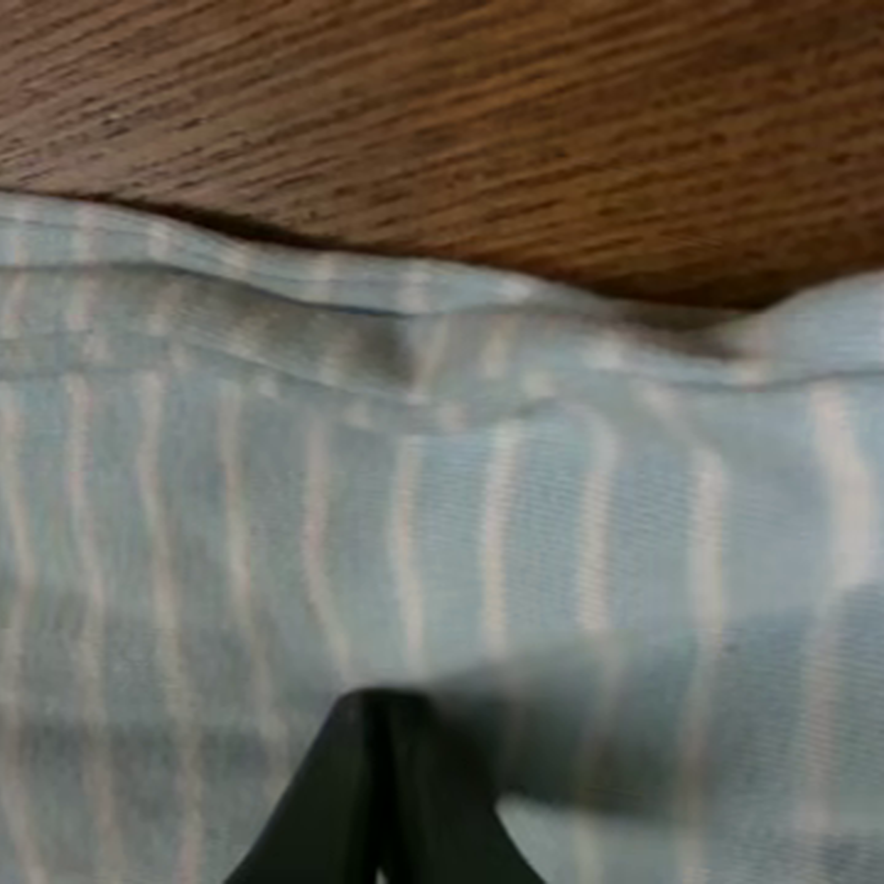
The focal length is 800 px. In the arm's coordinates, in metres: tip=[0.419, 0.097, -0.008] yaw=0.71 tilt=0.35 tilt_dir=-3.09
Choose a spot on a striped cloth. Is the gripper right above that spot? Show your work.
Striped cloth: at (99, 477)
Going straight down, the gripper lands at: (398, 731)
Gap right in the picture: about -0.040 m
Gap up in the picture: about 0.028 m
Picture right, in the arm's axes = (cos(yaw), sin(yaw)) = (cos(0.71), sin(0.71)) = (0.758, 0.652)
Picture up, in the arm's axes = (-sin(yaw), cos(yaw)) = (-0.652, 0.758)
Move = gap right * picture right + gap up * picture up = -0.040 * (0.758, 0.652) + 0.028 * (-0.652, 0.758) = (-0.049, -0.005) m
Target = tip + move = (0.419, 0.097) + (-0.049, -0.005) = (0.370, 0.092) m
Distance to move = sqrt((-0.049)^2 + (-0.005)^2) = 0.049 m
Lined up (within 0.02 m)? 0.049 >= 0.02, so no
